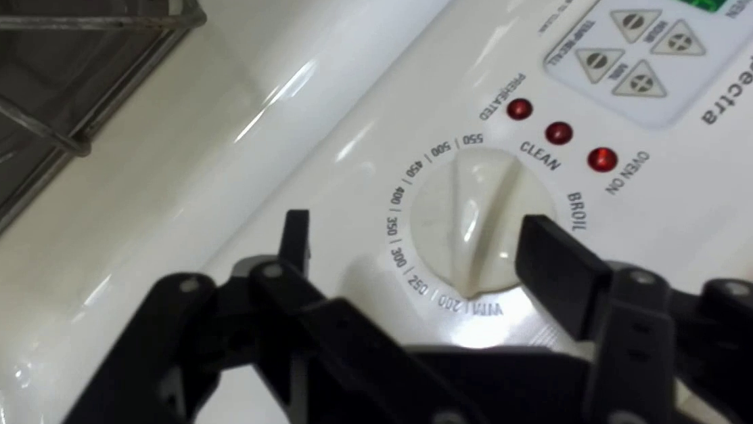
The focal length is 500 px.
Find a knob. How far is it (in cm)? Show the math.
Pixel: (431, 217)
Edge pixels: (433, 274), (528, 169)
Apparent size = sqrt((528 - 433)**2 + (274 - 169)**2) = 142 px
Physical size ~ 5.3 cm
Distance from the camera = focal length * physical size / apparent size = 500 * 5.3 / 142 = 18.7 cm
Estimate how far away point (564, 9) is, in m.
0.207
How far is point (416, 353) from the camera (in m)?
0.100
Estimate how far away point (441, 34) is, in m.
0.227
